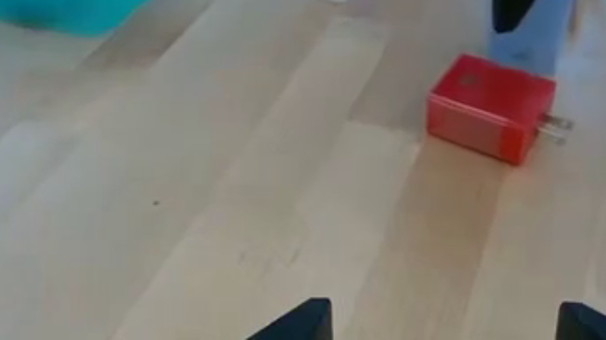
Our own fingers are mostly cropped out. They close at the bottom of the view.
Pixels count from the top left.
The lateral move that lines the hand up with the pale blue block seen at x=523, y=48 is 7.0 centimeters right.
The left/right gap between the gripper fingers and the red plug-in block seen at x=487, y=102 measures 4.0 centimeters right.
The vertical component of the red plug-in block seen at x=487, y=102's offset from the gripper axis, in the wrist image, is 1.3 centimeters up.
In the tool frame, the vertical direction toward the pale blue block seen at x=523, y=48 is up.
